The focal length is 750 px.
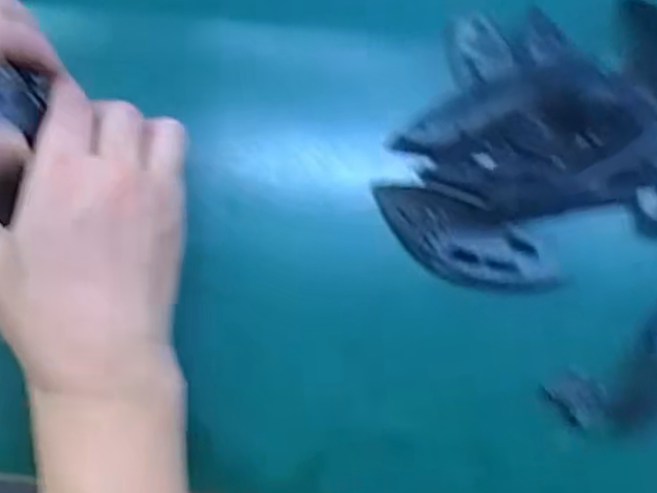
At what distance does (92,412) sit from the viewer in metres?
0.300

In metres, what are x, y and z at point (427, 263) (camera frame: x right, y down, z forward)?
(0.048, 0.007, 0.405)

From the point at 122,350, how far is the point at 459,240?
18.5cm

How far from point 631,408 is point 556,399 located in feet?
0.112

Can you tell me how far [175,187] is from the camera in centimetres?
35.1

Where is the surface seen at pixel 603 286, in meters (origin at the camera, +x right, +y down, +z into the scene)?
(0.134, 0.017, 0.416)

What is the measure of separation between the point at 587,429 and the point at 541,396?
0.024m

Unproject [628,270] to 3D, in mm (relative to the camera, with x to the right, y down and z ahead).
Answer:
(148, 10, 421)

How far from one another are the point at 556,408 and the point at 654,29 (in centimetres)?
21.3

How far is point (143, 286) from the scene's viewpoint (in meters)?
0.322

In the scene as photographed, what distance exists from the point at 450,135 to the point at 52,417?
250mm

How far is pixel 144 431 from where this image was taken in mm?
306

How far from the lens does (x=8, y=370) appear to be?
0.379m

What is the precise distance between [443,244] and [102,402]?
19.2 centimetres

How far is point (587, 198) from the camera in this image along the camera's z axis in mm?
426

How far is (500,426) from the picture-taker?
39.4 centimetres

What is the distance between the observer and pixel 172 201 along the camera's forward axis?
34.7 cm

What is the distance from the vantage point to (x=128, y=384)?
1.004ft
